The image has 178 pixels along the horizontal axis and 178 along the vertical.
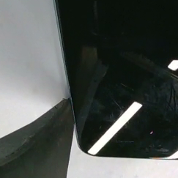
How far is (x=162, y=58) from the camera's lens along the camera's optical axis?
11.8 cm

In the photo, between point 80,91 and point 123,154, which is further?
point 123,154

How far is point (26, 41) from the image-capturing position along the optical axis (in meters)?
0.130

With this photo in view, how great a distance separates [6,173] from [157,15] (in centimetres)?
7.2

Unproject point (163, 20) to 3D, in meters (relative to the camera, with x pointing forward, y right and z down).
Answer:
(0.106, 0.029, -0.026)

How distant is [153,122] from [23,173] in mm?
72

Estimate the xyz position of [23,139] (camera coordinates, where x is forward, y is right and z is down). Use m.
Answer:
(0.100, -0.021, 0.016)

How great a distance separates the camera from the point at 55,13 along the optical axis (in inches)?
4.66

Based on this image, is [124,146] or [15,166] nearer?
[15,166]

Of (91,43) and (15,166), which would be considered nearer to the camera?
(15,166)

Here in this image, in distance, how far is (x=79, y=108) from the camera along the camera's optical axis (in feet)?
0.471

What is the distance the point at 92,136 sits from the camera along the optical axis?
0.155 m

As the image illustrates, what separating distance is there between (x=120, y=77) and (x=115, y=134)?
0.037 meters

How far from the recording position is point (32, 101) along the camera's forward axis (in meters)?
0.155

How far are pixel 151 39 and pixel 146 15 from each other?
0.42 inches

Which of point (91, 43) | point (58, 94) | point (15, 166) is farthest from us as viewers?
point (58, 94)

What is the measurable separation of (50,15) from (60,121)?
43 mm

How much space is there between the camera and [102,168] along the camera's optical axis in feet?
0.631

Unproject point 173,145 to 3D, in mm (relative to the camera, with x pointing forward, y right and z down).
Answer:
(152, 46, 31)

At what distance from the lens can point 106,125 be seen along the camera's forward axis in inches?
5.83

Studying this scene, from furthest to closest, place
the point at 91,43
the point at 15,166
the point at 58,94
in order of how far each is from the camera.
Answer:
the point at 58,94 → the point at 91,43 → the point at 15,166

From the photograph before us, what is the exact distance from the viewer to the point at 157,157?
0.525 feet
